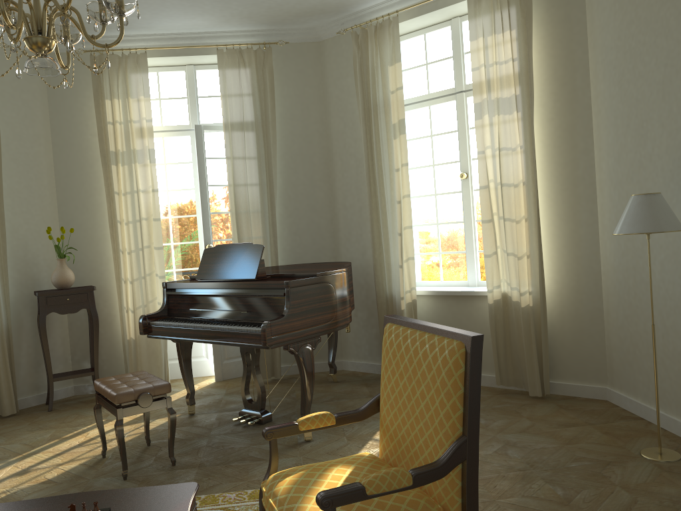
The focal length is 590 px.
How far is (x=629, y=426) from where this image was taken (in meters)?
4.01

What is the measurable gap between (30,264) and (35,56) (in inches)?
168

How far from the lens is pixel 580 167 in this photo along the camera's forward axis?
15.2 ft

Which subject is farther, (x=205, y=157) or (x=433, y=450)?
(x=205, y=157)

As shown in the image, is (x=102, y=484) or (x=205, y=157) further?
(x=205, y=157)

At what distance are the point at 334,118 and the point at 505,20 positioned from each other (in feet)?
6.67

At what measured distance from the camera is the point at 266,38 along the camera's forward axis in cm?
612

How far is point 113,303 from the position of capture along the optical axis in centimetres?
609

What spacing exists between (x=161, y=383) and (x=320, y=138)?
10.8 feet

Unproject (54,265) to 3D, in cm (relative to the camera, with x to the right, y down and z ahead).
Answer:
(-290, 10, 597)

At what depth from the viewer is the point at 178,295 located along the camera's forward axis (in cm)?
486

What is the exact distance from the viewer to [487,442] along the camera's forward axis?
12.8 feet

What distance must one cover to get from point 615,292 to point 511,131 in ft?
4.87

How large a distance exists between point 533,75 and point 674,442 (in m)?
2.91

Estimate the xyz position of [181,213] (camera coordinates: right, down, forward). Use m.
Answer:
(-1.74, -0.45, 6.44)

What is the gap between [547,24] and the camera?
15.5 ft

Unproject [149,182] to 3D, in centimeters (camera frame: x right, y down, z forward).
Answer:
(-194, -74, 599)

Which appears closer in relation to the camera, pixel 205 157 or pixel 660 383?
pixel 660 383

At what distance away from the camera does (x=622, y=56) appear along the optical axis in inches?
161

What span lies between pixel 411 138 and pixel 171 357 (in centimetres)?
348

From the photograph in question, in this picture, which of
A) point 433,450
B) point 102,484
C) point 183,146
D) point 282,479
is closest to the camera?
point 433,450

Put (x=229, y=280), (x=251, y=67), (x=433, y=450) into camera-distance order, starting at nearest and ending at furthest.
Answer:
(x=433, y=450)
(x=229, y=280)
(x=251, y=67)

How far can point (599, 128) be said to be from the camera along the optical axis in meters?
4.46
